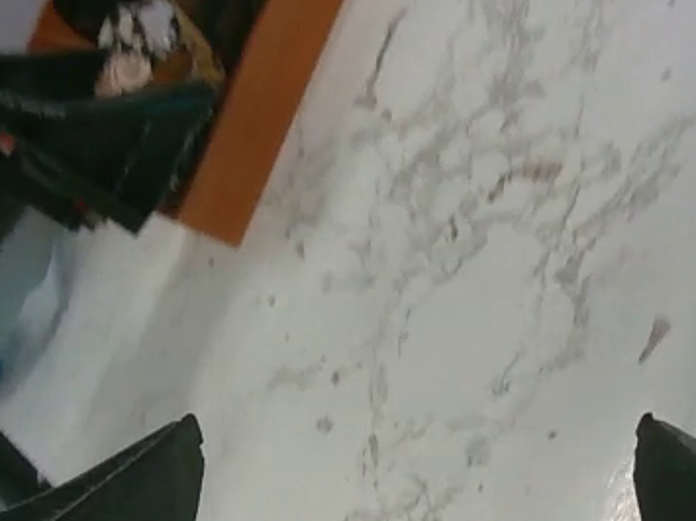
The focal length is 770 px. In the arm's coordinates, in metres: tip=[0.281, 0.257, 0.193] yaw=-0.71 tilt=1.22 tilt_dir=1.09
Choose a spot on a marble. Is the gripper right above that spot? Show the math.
Marble: at (679, 143)
Spot straight below the gripper: (675, 498)
Offset right in the picture ≈ 0.018 m
Offset up in the picture ≈ 0.148 m
Picture right, in the arm's axes = (cos(yaw), sin(yaw)) = (cos(-0.71), sin(-0.71)) = (0.758, -0.652)
Picture up, in the arm's axes = (-sin(yaw), cos(yaw)) = (0.652, 0.758)
Move = offset right · picture right + offset up · picture up = 0.018 · (0.758, -0.652) + 0.148 · (0.652, 0.758) = (0.110, 0.100) m
New position = tip + move = (0.281, 0.257) + (0.110, 0.100) = (0.391, 0.357) m
Length of the move = √(0.110² + 0.100²) = 0.149 m
Lined up (within 0.02 m)? 0.149 ≥ 0.02, so no
